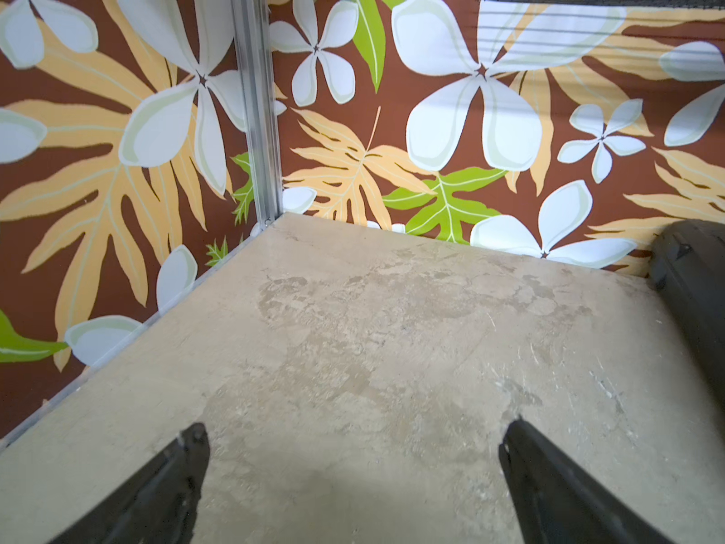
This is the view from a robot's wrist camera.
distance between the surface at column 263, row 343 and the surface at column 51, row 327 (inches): 7.0
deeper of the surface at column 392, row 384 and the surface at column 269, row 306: surface at column 269, row 306
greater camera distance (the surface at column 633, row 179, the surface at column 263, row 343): surface at column 633, row 179
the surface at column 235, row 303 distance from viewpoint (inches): 13.1
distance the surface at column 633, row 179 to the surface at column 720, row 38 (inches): 5.8
